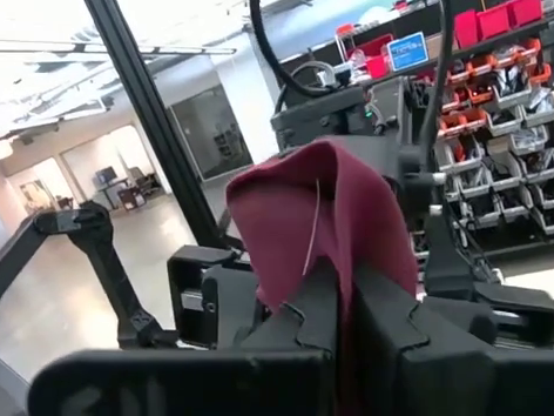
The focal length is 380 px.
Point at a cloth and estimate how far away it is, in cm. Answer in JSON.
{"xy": [345, 227], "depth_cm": 9.2}
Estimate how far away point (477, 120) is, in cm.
204.6
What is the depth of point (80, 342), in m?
3.147
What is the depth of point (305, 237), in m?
0.099
